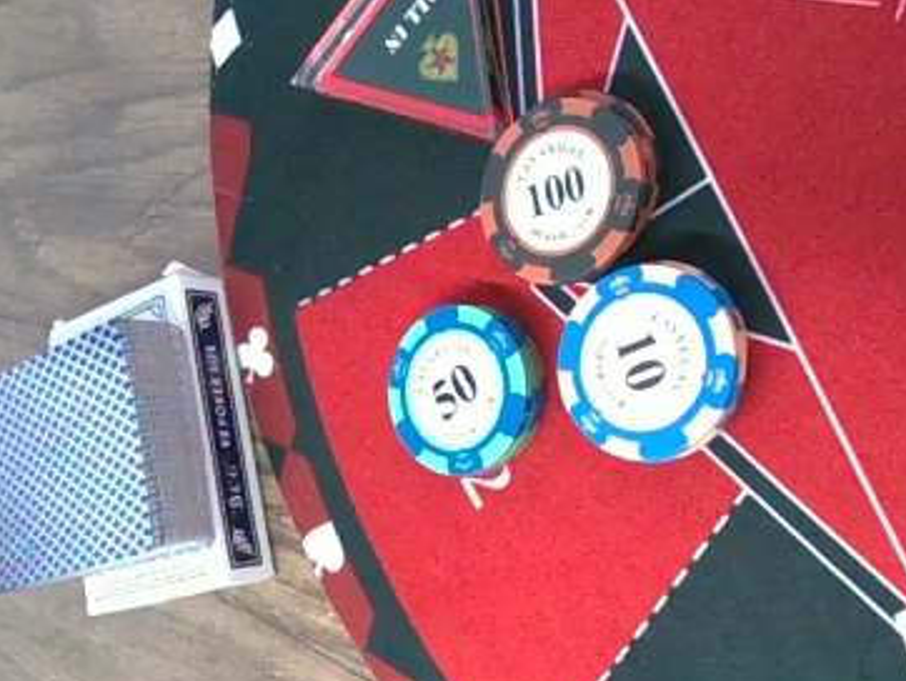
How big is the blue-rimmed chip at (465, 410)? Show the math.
Real span ~ 3.9 cm
Endpoints: (465, 306), (465, 474)
Span in pixels = 474 - 306 = 168 px
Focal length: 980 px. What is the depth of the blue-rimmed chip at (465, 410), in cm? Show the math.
Distance = focal length * real span / span in pixels = 980 * 3.9 / 168 = 22.8 cm
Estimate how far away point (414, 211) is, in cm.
24.8
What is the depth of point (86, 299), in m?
0.326
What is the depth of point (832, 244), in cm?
19.2
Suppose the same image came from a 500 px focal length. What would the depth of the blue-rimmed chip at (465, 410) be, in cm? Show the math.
Distance = focal length * real span / span in pixels = 500 * 3.9 / 168 = 11.6 cm
